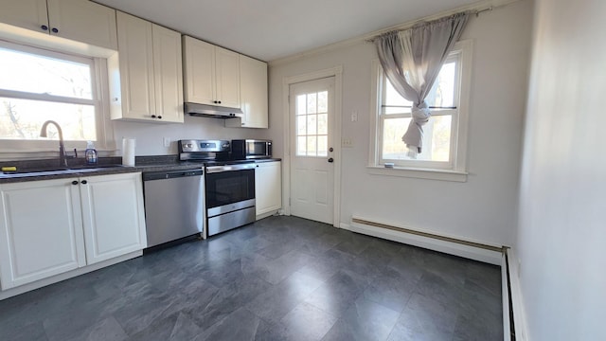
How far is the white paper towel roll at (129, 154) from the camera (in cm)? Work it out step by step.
Endpoints: (128, 138), (128, 166)
Real span: about 30.1 cm
Span in pixels = 166 - 138 = 28 px
Focal length: about 260 px
Depth = focal length * real span / span in pixels = 260 * 30.1 / 28 = 279.5 cm
